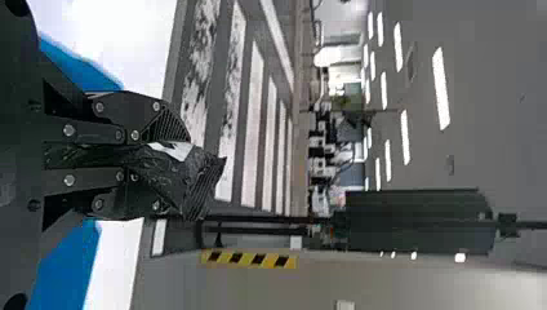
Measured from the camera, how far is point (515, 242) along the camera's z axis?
100.21 inches

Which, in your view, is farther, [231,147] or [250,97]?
[250,97]

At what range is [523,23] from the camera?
8.038 feet

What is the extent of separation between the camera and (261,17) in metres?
4.332

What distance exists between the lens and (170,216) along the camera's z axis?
1652 mm

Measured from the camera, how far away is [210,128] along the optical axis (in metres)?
2.537

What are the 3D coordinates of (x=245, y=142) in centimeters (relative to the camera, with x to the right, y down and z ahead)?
(-39.9, -13.6, 348.6)

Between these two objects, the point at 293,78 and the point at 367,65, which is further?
the point at 367,65

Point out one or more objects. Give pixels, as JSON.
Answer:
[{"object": "white-labelled black packet", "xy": [200, 176]}]

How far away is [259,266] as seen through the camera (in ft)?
7.189

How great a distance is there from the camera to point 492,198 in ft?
9.623

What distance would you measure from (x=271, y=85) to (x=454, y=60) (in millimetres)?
2766

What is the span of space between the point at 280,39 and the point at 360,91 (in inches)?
216.25

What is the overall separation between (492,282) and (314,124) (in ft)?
18.521

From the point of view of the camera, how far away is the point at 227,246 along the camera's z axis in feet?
9.357

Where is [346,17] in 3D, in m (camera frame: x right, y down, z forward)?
(2.428, -4.835, 9.889)

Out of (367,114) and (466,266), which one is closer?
(466,266)

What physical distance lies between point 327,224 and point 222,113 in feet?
5.726
